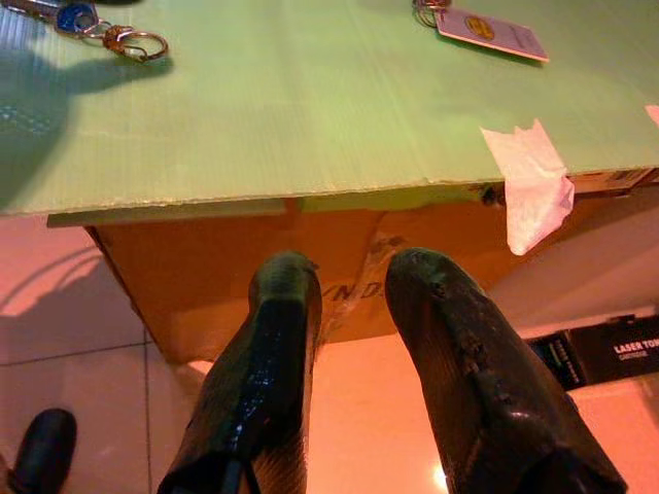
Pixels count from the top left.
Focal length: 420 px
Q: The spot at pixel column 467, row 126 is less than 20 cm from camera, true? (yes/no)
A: No
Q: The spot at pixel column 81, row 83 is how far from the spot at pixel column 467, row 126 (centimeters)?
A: 20.7
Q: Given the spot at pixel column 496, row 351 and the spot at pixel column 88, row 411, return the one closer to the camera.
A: spot at pixel column 496, row 351
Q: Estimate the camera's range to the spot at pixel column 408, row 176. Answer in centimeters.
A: 21.0
